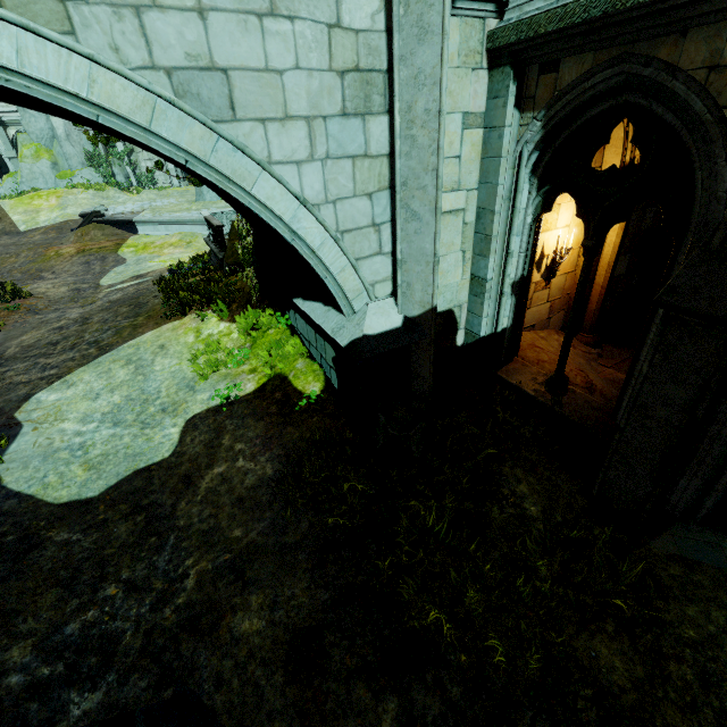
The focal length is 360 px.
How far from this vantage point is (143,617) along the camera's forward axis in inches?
168

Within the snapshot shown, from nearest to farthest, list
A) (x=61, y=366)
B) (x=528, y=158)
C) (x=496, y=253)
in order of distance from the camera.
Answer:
(x=528, y=158) < (x=496, y=253) < (x=61, y=366)

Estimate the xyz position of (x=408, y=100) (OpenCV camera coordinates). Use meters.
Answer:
(0.51, -3.00, 4.15)

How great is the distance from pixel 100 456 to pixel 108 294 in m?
9.52

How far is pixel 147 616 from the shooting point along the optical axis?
4270 millimetres

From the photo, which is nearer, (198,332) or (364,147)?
(364,147)

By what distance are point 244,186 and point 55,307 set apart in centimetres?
1301

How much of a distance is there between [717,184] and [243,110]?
460cm

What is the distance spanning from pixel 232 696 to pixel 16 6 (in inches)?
250

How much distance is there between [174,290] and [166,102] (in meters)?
8.51

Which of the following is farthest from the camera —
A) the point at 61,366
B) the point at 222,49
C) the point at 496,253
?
the point at 61,366

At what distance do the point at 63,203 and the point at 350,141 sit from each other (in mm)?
31797

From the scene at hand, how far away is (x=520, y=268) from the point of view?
561cm

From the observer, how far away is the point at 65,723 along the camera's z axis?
3566 millimetres

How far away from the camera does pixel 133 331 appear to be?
9656 millimetres

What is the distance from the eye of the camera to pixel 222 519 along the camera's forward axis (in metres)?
5.17

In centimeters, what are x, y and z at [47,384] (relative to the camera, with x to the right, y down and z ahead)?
(-706, 47, 811)

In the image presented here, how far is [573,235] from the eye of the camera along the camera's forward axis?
6527 millimetres

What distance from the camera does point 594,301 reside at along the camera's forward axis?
7.40 metres

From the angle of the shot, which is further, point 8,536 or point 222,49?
point 8,536

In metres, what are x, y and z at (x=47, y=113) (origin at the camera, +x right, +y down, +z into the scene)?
(-4.55, -3.60, 5.23)

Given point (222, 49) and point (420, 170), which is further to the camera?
point (420, 170)

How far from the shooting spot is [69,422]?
23.2 ft
